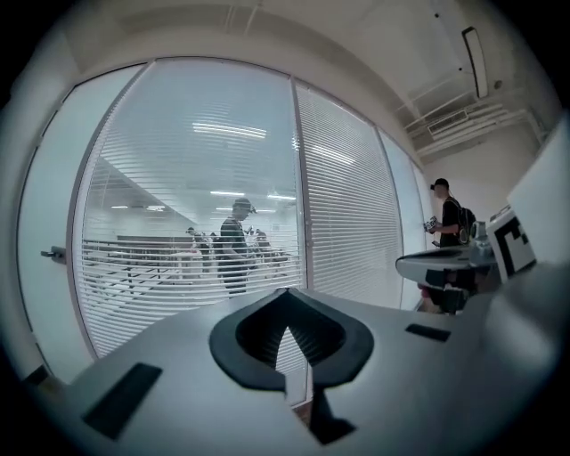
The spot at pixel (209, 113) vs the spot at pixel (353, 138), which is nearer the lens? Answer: The spot at pixel (209, 113) is in front.
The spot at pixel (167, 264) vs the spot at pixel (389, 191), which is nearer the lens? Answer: The spot at pixel (167, 264) is in front.
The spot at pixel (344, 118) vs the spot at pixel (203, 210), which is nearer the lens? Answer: The spot at pixel (203, 210) is in front.
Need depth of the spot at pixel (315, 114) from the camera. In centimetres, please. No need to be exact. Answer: 75 cm or so.
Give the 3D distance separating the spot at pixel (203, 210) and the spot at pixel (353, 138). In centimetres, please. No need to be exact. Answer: Somewhere around 114 cm.
